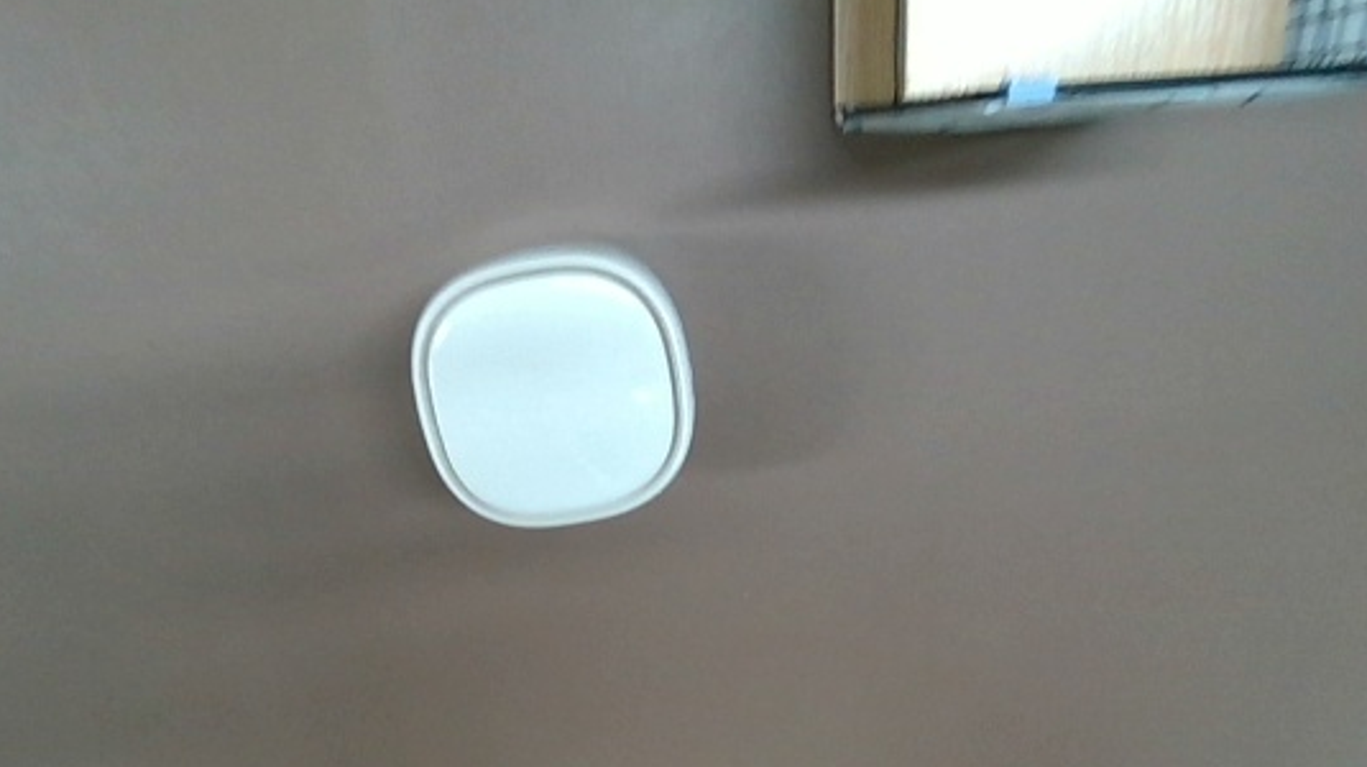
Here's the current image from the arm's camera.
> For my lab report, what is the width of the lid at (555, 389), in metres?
about 0.131 m
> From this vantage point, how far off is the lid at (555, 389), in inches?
about 18.5 in
